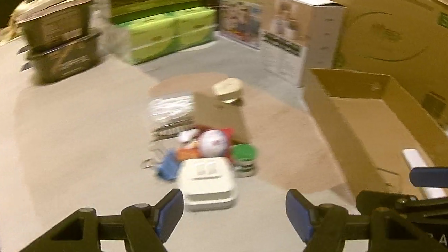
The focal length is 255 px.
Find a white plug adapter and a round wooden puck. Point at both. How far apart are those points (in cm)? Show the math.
White plug adapter: at (209, 185), depth ≈ 27.7 cm
Round wooden puck: at (227, 90), depth ≈ 42.7 cm
Offset across the image ≈ 13.1 cm
Depth offset = 42.7 - 27.7 = 15.0 cm
Total distance = √(offset across the image² + depth offset²) = √(13.1² + 15.0²) = 19.9 cm
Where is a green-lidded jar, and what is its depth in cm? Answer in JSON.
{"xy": [245, 159], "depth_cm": 31.1}
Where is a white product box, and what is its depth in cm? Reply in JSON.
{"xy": [302, 31], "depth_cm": 45.5}
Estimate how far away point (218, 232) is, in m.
0.26
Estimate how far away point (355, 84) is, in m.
0.48
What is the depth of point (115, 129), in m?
0.38
